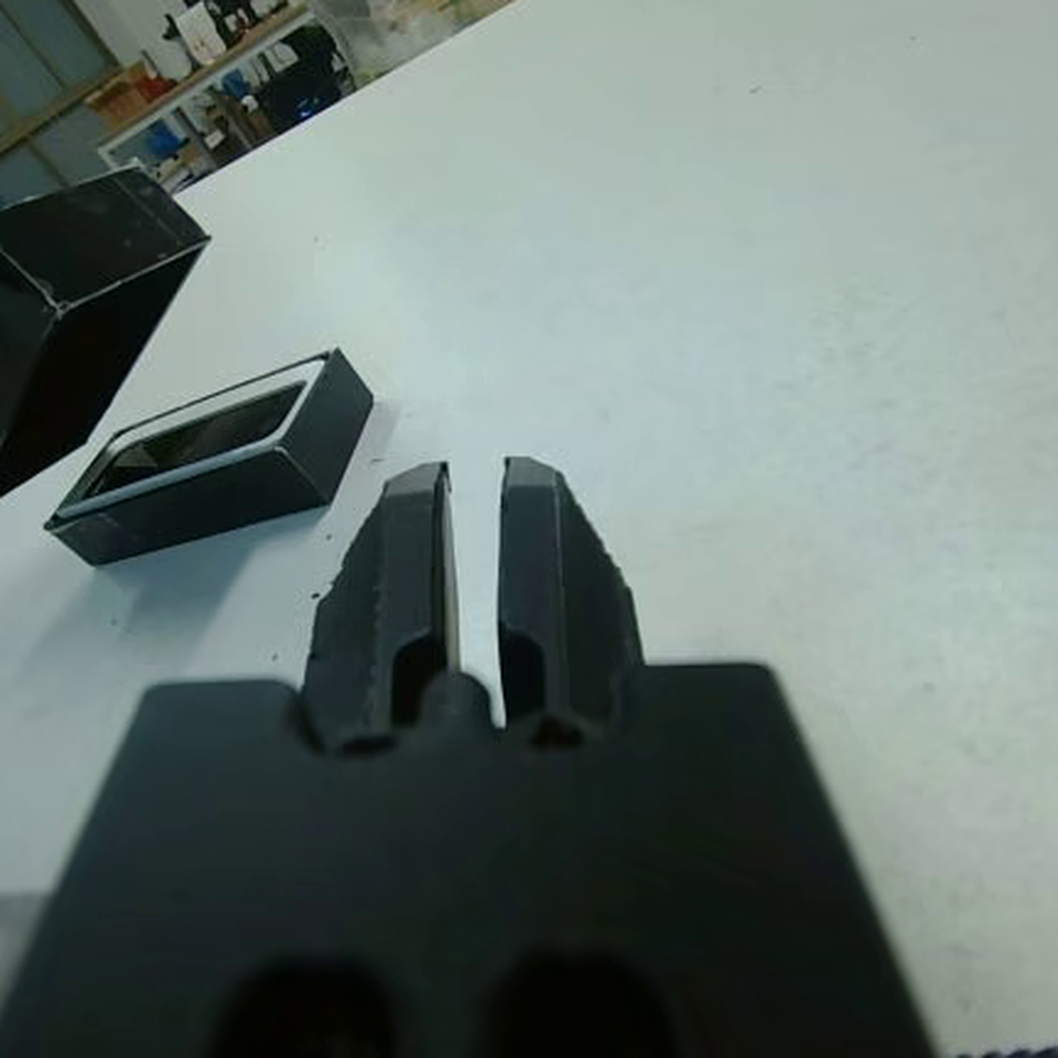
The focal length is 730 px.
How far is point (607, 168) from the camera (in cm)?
26.6
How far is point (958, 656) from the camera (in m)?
0.099
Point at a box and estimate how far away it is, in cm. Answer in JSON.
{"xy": [258, 450], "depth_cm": 19.4}
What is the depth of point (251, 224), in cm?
47.9
